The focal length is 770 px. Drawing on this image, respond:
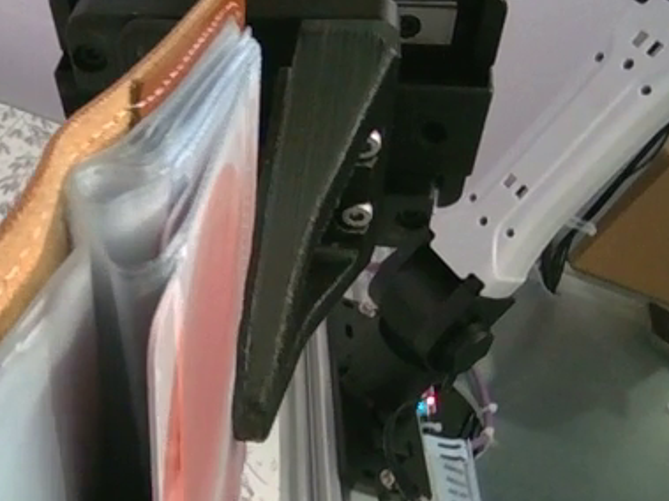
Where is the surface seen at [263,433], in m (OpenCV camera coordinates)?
(-0.013, 0.032, 0.134)

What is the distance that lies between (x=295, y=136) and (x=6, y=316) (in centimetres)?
9.2

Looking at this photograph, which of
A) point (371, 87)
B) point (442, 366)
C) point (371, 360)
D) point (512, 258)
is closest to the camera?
point (371, 87)

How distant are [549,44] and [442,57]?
2.203 ft

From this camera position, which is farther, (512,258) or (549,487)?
(549,487)

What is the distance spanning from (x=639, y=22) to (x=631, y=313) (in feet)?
1.79

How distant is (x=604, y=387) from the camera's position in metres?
0.81

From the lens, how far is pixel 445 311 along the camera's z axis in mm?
535

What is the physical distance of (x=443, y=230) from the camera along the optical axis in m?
0.54

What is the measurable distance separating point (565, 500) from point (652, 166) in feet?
1.34

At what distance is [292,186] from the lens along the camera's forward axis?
0.14 metres

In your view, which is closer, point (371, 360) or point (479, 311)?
point (479, 311)

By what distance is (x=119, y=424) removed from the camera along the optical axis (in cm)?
8.0

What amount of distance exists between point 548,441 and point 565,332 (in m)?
0.18

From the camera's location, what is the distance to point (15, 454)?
6.1 cm

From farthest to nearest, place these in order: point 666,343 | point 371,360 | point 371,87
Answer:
point 666,343 → point 371,360 → point 371,87

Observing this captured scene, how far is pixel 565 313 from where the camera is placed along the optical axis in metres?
0.89

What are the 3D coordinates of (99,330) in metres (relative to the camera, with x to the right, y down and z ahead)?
(-0.024, 0.008, 0.076)

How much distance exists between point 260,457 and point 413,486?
0.12 meters

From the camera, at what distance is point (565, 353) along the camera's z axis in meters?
0.83

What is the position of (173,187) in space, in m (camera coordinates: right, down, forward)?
(-0.017, -0.006, 0.078)

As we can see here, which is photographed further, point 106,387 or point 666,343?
point 666,343

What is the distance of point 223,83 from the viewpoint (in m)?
0.10
